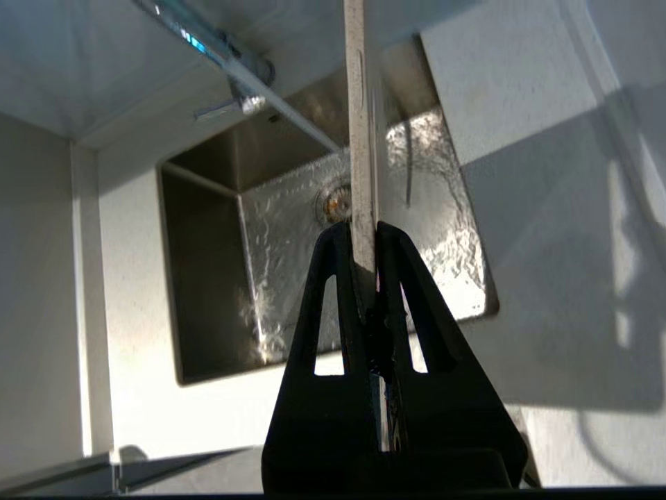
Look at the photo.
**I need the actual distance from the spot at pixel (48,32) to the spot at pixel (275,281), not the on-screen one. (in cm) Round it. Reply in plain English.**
About 60 centimetres apart.

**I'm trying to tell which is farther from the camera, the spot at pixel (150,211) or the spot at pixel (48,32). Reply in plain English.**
I'd go with the spot at pixel (150,211).

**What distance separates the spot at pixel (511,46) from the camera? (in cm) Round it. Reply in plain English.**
I'd say 59 centimetres.

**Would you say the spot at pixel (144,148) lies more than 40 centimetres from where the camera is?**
yes

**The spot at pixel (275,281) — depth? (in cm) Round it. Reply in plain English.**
It's 99 centimetres away.

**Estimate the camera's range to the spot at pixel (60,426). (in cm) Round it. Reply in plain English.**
I'd estimate 79 centimetres.

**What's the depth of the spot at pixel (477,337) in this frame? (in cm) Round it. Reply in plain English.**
Roughly 54 centimetres.

